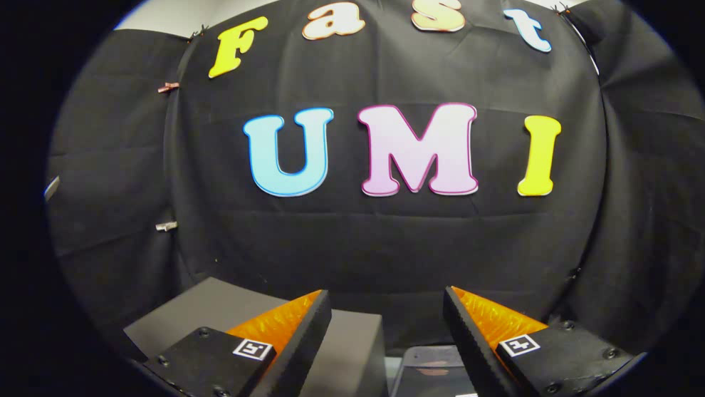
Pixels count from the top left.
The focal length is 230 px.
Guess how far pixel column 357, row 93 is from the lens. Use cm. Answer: 65.7 cm
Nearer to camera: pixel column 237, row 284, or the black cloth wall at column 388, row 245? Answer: the black cloth wall at column 388, row 245
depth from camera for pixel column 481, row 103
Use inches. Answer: 22.7 in
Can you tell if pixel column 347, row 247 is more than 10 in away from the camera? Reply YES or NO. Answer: YES
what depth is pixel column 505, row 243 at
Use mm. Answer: 641 mm
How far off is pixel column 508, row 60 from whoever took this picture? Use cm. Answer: 51.8 cm
